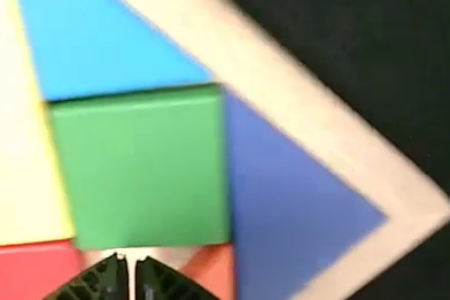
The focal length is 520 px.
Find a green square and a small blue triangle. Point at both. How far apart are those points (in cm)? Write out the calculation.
Green square: at (141, 154), depth ≈ 11.6 cm
Small blue triangle: at (93, 47), depth ≈ 10.8 cm
Gap across the image ≈ 2.3 cm
Depth gap = 11.6 − 10.8 = 0.8 cm
Straight-line distance = √(gap across the image² + depth gap²) = √(2.3² + 0.8²) = 2.4 cm
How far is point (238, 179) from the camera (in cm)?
12.0
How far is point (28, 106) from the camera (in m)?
0.115
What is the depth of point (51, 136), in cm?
11.6
